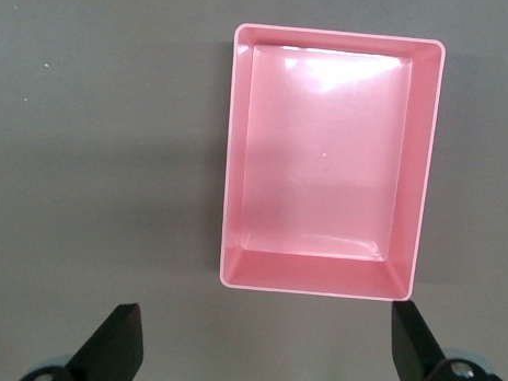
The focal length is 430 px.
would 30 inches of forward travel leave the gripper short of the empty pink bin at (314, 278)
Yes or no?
No
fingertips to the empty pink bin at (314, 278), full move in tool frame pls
1.6 inches to the right, 5.9 inches down, 15.1 inches forward
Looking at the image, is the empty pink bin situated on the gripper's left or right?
right
